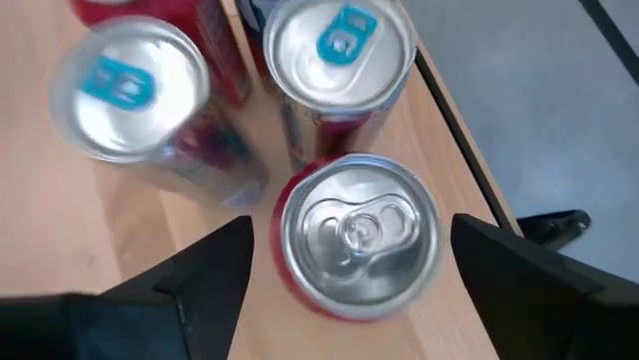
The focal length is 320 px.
Pixel (555, 204) is at a depth of 1.134 metres.
Seen from the camera, pixel (275, 175) lies at a depth of 0.272 metres.
Measured from the camera, pixel (633, 70) is 1.233 metres away.
Subtracting the depth of pixel (161, 191) from that of pixel (539, 173) gives 0.888 metres.
Straight-line distance, pixel (539, 173) to pixel (555, 204): 0.121 metres.
Pixel (210, 44) appears at a camera distance of 0.171 metres.
